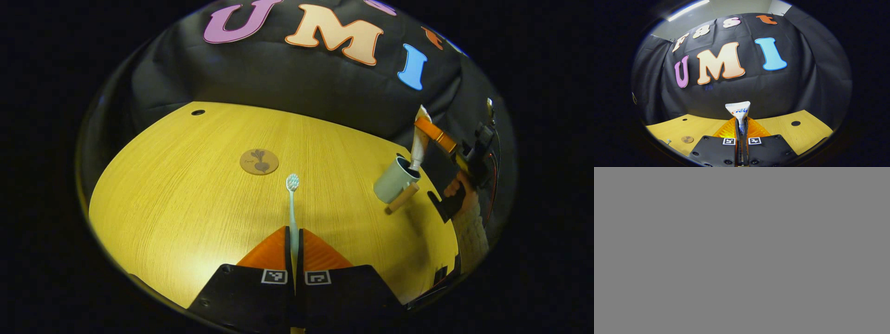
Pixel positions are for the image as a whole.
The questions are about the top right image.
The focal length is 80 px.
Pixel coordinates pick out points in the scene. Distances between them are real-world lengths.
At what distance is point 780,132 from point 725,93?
1.421 feet

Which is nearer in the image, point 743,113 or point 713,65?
point 743,113

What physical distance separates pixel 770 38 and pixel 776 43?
8.0 centimetres

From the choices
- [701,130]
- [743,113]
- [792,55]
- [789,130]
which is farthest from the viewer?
[792,55]

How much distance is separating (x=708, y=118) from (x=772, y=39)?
887 mm

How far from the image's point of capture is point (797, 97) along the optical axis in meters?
0.438

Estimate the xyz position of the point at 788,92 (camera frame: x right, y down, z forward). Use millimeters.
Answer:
(323, 53, 444)

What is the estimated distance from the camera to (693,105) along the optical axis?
0.535 meters

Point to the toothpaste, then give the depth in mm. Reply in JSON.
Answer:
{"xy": [738, 110], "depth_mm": 129}

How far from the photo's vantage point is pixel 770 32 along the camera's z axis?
46.0 cm

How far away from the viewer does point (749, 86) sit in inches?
18.96

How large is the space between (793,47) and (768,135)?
66.7 centimetres

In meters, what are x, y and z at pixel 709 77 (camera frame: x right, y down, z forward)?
(-0.245, -0.067, 0.516)

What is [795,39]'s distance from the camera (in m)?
0.406

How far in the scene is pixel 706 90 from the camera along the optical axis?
52.3cm

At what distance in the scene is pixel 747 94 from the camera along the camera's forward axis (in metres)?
0.484

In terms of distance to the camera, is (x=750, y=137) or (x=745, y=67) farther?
(x=745, y=67)

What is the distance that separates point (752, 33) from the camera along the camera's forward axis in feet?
1.594
